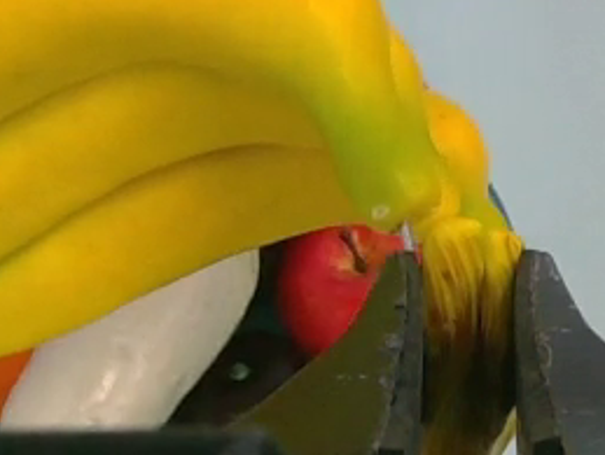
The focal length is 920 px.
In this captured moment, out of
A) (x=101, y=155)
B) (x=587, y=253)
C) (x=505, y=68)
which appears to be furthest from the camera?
(x=505, y=68)

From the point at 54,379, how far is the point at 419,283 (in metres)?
0.241

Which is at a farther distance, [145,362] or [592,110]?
[592,110]

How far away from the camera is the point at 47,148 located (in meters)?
0.188

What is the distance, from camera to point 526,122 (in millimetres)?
509

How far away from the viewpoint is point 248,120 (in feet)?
0.595

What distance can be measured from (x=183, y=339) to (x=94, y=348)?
3.0 centimetres

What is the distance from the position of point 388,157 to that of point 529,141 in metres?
0.376

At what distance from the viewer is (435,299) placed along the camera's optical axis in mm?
131

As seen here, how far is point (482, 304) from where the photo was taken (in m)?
0.130

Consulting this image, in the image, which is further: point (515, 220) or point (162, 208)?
point (515, 220)

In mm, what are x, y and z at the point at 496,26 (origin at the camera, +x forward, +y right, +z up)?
(550, 119, 126)

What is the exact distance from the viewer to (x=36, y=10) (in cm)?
15.9

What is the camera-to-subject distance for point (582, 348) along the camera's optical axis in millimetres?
98

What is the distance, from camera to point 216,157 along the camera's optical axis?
0.636 feet

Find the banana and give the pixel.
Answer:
[78, 73]

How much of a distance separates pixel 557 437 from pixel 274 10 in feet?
0.314

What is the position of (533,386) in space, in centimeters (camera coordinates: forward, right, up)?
(9.2, 2.4, -1.6)
